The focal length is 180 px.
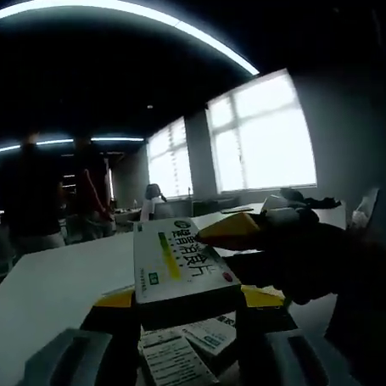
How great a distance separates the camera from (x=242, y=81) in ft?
8.620

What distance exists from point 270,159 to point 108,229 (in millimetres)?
2388

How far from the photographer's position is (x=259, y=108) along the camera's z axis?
252.1 cm

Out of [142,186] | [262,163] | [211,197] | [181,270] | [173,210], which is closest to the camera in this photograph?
[181,270]

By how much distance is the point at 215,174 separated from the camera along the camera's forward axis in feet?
11.117

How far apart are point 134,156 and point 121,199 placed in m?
1.503

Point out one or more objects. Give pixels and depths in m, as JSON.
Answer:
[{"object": "white table", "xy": [50, 286], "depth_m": 0.346}]

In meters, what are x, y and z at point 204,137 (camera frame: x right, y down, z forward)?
(0.237, -1.114, 3.489)

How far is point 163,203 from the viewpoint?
2260 mm

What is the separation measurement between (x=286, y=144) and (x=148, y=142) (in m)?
4.070

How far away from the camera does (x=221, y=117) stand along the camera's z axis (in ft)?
10.443

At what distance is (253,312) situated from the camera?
7.2cm

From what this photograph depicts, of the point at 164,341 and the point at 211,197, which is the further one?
the point at 211,197

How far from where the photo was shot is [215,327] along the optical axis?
0.185m

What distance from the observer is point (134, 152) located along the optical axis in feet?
19.134

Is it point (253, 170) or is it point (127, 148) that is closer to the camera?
point (253, 170)

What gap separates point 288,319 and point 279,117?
2.835 m

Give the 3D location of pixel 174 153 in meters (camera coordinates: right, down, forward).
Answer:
(-0.458, -0.964, 4.331)
